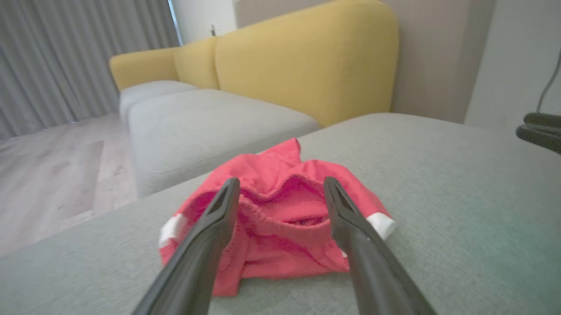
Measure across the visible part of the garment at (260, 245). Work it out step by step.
Actual size ≈ 17.7 cm
Endpoints: (215, 295), (336, 164)
Size in pixels = √((336 - 215)² + (295 - 164)²) = 178 px
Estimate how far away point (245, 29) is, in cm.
109.9
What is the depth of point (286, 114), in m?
0.737
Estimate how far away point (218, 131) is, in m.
0.619
